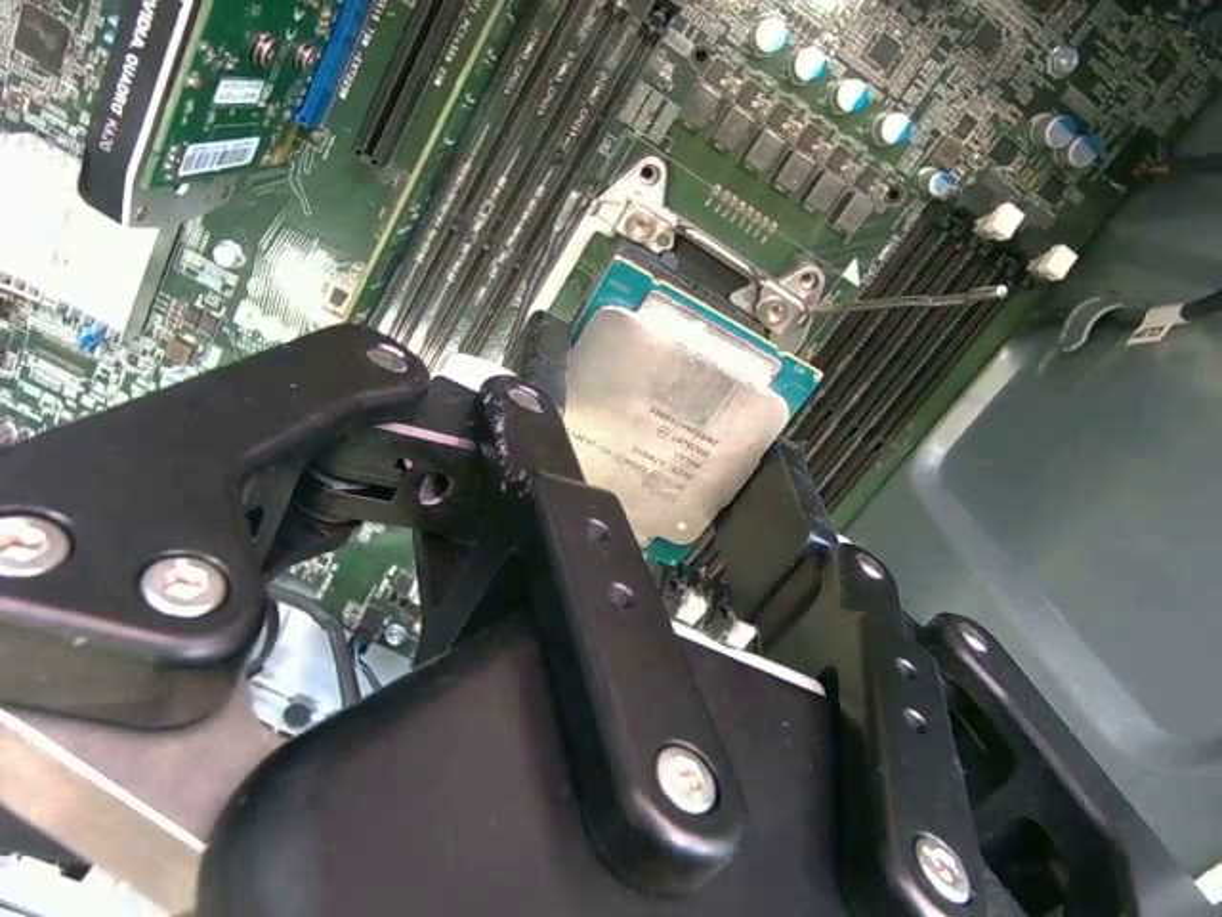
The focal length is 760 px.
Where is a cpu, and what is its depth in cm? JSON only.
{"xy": [688, 426], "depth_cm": 14.2}
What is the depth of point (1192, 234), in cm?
18.8
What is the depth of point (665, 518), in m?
0.152
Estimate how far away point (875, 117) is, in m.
0.205
